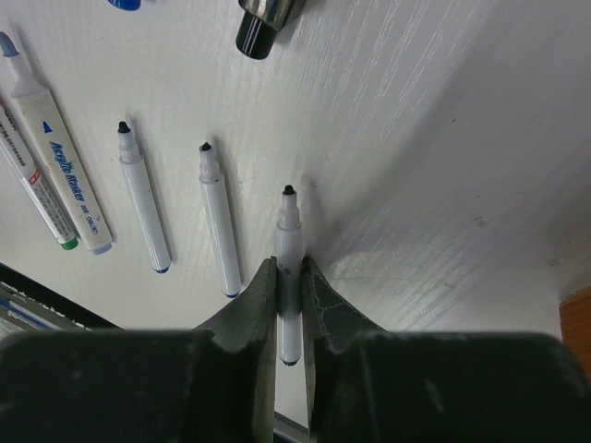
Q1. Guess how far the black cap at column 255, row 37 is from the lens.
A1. The depth is 3.3 inches.

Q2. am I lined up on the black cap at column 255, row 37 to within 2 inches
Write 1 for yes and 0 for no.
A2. 0

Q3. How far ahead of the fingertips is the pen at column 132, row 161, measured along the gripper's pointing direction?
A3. 1.0 inches more.

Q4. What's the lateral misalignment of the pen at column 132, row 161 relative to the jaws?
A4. It's 2.4 inches to the left.

